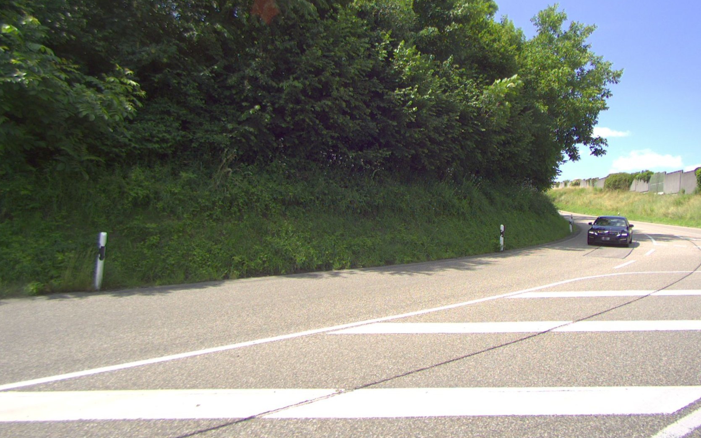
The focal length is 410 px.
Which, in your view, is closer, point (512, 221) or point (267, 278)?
point (267, 278)

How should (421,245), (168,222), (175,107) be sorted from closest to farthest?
1. (168,222)
2. (175,107)
3. (421,245)

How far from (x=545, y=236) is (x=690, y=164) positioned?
5219cm

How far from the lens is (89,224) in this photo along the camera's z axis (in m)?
9.21

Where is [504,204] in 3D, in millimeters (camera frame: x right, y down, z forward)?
(8306, -738, 21989)

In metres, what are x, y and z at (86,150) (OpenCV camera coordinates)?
(-6.43, -1.61, 10.18)

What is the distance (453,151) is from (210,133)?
1174 centimetres

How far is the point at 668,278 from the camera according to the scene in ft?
32.0

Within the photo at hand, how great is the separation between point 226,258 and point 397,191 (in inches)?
300

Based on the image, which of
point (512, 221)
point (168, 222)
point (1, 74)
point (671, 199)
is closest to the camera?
point (1, 74)

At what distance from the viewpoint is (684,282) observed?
30.2 feet

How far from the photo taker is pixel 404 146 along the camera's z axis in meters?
16.6

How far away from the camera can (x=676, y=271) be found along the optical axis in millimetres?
10928

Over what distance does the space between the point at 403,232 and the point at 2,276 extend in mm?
10557

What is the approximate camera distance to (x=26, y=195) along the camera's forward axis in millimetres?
8871

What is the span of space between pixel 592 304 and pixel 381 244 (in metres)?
7.10

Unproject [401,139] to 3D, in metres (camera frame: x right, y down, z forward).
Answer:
(2.02, -3.01, 16.15)

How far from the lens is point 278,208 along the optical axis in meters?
12.2

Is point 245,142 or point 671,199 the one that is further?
point 671,199

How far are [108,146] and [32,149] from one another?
5.78ft

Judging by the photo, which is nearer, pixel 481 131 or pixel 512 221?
pixel 481 131

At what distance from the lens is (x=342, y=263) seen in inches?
459

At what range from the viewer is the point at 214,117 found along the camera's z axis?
12.8 m
